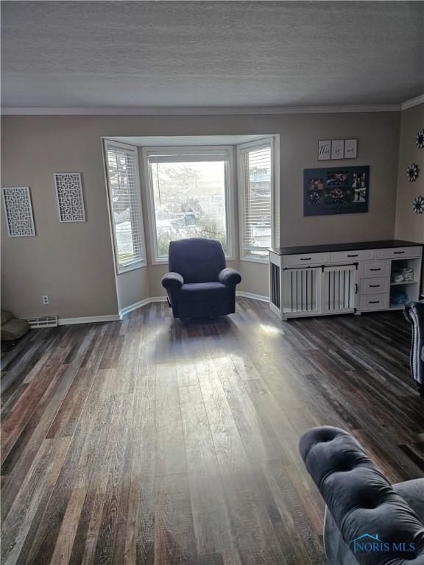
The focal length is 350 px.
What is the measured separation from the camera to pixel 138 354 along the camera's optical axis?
12.3ft

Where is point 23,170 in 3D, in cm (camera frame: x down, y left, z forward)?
(-139, 232, 437)

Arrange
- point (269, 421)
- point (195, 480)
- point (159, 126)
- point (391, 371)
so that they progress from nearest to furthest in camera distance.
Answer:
point (195, 480) < point (269, 421) < point (391, 371) < point (159, 126)

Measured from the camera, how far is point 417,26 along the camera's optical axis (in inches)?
95.6

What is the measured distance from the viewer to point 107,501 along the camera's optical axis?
1891 millimetres

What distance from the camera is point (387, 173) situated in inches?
195

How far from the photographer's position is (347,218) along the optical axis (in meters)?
5.02

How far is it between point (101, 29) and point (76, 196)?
8.26 ft

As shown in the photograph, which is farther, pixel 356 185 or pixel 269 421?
pixel 356 185

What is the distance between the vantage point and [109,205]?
184 inches

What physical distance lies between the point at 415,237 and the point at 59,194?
4678mm

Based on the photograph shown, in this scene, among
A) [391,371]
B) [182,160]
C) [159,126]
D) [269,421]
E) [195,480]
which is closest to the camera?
[195,480]

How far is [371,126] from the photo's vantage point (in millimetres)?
4828

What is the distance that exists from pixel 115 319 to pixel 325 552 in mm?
3944

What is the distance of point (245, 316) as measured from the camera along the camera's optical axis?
481 centimetres

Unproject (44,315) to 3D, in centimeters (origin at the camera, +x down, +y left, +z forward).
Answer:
(45, 224, 474)

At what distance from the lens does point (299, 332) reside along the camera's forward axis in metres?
4.17

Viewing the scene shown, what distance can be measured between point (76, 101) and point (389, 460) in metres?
4.46

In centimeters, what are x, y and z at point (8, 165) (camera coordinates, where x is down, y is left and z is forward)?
(-143, 249, 433)

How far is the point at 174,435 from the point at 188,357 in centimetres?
127

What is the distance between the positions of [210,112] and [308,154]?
4.70ft

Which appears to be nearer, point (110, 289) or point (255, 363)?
point (255, 363)

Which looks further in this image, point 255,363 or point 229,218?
point 229,218
